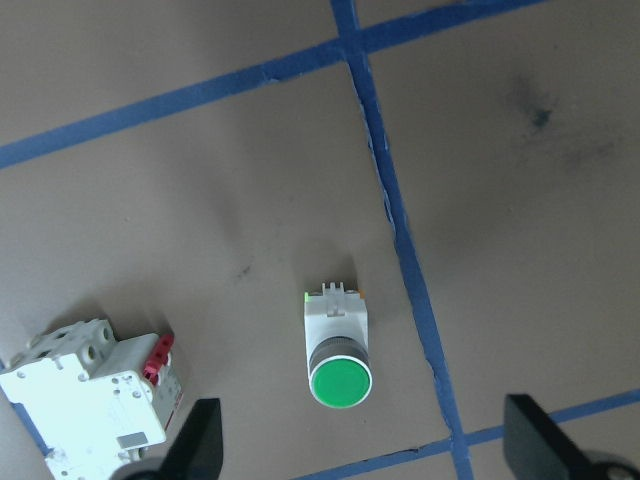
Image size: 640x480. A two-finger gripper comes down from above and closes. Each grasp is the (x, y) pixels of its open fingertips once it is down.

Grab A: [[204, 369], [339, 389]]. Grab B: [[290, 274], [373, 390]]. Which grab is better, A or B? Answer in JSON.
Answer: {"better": "B", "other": "slips"}

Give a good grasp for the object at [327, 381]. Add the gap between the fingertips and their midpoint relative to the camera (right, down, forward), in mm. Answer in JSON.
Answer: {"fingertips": [[285, 342], [388, 331]], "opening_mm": 51, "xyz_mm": [6, 50, 230]}

